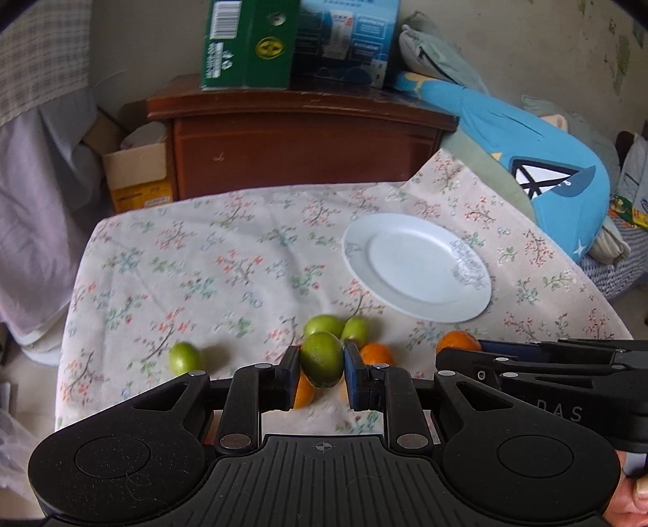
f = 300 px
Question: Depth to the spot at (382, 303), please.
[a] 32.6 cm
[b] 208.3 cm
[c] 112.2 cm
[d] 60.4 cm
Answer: a

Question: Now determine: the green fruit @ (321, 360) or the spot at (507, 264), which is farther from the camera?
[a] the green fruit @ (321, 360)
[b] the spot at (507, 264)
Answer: b

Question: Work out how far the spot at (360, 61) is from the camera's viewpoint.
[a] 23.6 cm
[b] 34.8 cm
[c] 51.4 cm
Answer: c

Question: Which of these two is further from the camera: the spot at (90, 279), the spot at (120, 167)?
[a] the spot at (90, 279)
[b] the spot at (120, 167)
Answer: b

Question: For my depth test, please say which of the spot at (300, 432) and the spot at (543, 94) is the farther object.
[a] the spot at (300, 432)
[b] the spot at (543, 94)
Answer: b

